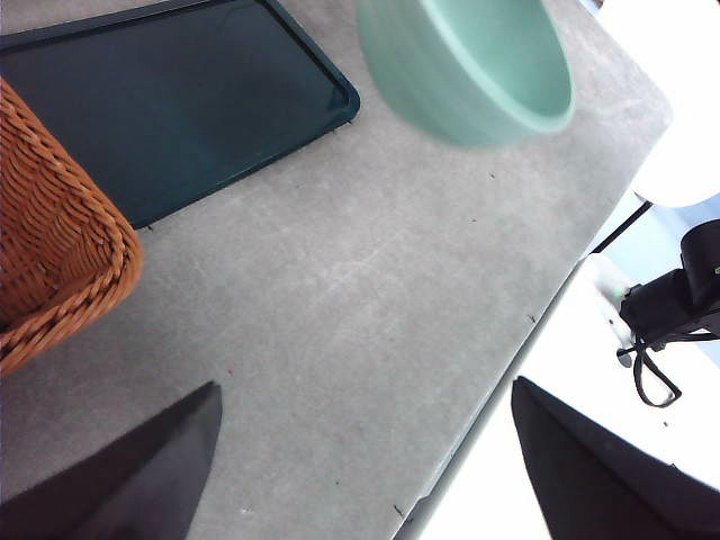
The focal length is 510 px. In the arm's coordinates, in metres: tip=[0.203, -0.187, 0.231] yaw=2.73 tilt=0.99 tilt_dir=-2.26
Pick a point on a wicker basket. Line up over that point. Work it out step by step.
Wicker basket: pixel (71, 252)
Spot straight below the gripper: (224, 515)
Error right in the image ≈ -0.108 m
Error up in the image ≈ 0.119 m
Image right, in the arm's axes = (cos(yaw), sin(yaw)) = (cos(2.73), sin(2.73)) = (-0.916, 0.400)
Image up, in the arm's axes = (-sin(yaw), cos(yaw)) = (-0.400, -0.916)
Move = error right × image right + error up × image up = -0.108 × (-0.916, 0.400) + 0.119 × (-0.400, -0.916) = (0.051, -0.152) m
Target = tip + move = (0.203, -0.187) + (0.051, -0.152) = (0.254, -0.339) m
Distance to move = √(0.051² + (-0.152)²) = 0.160 m
Lined up before the move (within 0.02 m)? 0.160 ≥ 0.02, so no
